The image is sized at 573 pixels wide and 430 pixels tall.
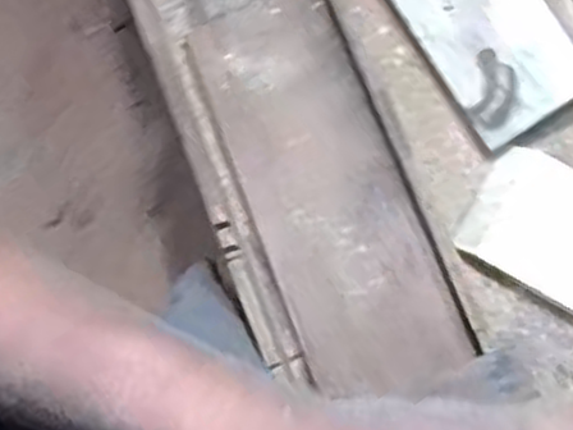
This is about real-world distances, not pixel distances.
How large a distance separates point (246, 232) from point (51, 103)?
89.5 centimetres

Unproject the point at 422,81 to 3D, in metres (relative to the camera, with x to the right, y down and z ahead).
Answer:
(0.124, -0.121, 0.864)

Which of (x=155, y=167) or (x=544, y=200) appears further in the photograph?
(x=155, y=167)

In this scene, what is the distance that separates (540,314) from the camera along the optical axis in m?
0.818

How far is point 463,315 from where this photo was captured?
2.416 ft

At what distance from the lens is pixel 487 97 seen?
82.1 centimetres

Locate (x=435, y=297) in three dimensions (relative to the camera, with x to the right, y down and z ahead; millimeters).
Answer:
(117, 65, 751)

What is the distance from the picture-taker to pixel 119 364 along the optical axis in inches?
13.14

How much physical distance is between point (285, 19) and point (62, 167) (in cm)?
81.7

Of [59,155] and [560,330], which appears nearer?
[560,330]

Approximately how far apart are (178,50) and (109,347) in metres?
0.540

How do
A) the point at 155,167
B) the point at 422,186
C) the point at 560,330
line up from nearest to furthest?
the point at 422,186, the point at 560,330, the point at 155,167

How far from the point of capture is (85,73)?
159.1 centimetres

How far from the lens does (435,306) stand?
0.750m

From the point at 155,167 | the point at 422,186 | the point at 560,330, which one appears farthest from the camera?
the point at 155,167

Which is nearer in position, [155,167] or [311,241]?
[311,241]

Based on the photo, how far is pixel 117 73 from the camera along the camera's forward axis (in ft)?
5.148

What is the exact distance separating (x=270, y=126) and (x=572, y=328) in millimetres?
310

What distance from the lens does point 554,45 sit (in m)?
0.813

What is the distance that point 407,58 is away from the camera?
87.2cm

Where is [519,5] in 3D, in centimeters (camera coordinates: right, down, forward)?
(20.5, -18.4, 82.8)

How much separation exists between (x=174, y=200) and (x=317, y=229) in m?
0.768

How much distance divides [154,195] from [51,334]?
1.191 meters
